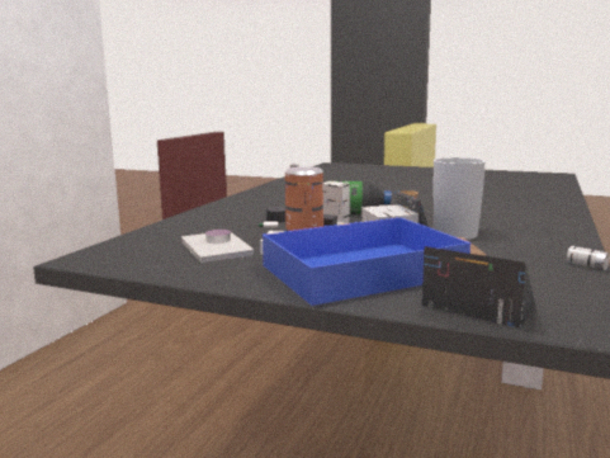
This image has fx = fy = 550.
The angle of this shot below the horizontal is 14°.
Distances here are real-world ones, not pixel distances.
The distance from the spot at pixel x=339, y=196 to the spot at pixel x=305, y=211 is 12.6 cm.
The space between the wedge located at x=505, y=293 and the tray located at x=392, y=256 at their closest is 2.4 cm.
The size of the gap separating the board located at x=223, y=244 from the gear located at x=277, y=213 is 12.1 cm.
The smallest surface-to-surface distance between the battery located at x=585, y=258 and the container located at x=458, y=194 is 17.3 cm.
